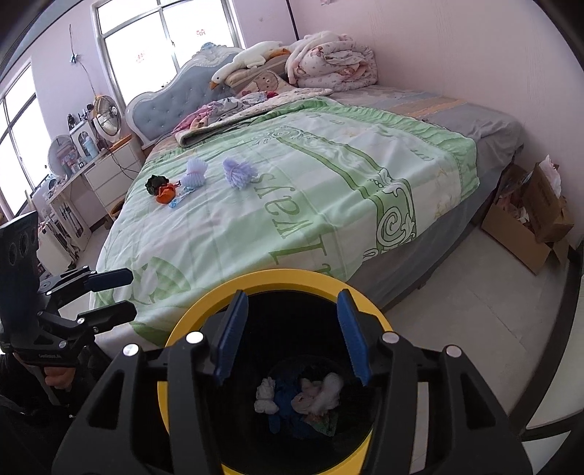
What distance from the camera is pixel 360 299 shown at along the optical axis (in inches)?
8.96

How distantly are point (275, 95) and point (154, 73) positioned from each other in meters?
1.566

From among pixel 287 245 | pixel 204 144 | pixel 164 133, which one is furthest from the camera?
pixel 164 133

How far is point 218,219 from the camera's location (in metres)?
0.385

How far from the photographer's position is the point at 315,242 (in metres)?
0.316

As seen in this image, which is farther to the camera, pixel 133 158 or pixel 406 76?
pixel 133 158

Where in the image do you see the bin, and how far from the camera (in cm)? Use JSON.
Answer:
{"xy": [204, 310], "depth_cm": 26.3}

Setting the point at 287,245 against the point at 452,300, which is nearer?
the point at 287,245

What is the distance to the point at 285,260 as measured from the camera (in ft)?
1.009

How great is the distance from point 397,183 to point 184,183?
47.6 cm

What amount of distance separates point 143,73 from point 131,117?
0.571 meters

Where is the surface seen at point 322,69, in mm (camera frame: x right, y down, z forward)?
(197, -1156, 1225)

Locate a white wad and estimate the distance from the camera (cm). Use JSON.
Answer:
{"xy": [330, 392], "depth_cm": 30.9}

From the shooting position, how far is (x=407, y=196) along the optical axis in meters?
0.361

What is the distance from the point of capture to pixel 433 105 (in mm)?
810

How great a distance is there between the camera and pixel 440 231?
0.489 metres

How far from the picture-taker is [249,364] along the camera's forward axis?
1.203 ft

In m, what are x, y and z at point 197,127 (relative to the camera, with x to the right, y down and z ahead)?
(-0.530, -0.608, 1.054)

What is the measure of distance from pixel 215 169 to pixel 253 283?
0.431 meters

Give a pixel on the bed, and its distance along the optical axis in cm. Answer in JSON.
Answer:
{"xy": [328, 205], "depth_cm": 36.9}
